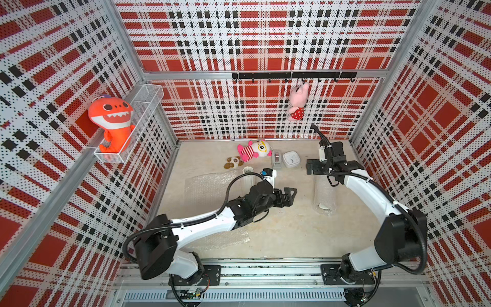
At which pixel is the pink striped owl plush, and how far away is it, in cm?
(260, 148), 109.0 cm
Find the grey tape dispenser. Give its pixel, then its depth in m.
(277, 154), 1.090 m
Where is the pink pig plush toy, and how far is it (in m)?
(299, 96), 0.926 m
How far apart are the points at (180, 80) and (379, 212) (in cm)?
100.4
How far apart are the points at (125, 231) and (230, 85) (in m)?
0.838
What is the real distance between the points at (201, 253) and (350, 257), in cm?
58.9
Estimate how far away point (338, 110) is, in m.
1.110
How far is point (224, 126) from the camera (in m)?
1.213
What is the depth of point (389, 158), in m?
0.940
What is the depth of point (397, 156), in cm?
88.9
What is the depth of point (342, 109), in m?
1.105
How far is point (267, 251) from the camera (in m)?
0.814
